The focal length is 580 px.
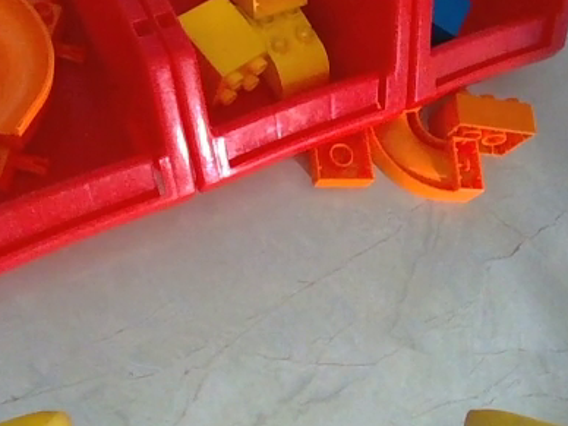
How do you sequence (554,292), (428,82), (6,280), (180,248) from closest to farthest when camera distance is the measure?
1. (6,280)
2. (180,248)
3. (428,82)
4. (554,292)

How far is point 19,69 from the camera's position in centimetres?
24.8

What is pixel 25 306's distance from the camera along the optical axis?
253 millimetres

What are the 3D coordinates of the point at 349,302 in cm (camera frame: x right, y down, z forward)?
(3.3, 4.6, 29.5)

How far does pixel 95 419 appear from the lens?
0.246 m

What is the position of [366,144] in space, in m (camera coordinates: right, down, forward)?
(0.044, -0.037, 0.312)

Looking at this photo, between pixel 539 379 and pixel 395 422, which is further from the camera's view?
pixel 539 379

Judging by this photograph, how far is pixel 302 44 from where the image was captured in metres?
0.310

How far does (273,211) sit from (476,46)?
14.2 centimetres

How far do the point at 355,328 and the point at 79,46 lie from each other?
201 millimetres

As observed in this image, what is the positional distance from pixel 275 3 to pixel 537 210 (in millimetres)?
194

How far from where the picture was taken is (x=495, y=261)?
0.326m

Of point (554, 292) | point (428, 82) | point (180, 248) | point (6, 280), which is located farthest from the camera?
point (554, 292)

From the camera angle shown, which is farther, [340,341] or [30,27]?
[340,341]

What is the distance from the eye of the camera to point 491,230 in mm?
332

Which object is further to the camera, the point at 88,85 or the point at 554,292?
the point at 554,292

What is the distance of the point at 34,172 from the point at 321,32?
0.559ft

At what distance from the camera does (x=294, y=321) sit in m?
0.284

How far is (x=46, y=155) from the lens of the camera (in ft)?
0.896

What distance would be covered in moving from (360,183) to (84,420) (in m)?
0.177

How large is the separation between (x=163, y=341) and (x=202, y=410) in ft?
0.119

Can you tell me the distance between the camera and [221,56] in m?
0.280

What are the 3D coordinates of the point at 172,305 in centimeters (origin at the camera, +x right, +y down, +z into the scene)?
(-5.3, 4.4, 27.1)
